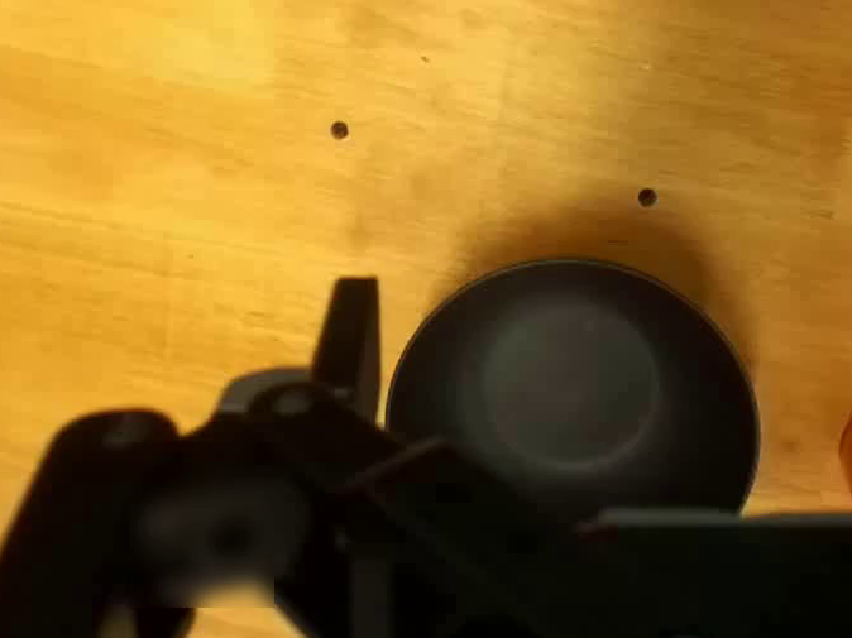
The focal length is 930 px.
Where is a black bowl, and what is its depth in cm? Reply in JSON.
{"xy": [572, 375], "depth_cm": 48.5}
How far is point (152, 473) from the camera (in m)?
0.101
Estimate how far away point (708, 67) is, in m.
0.447
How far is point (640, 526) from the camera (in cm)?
9.5
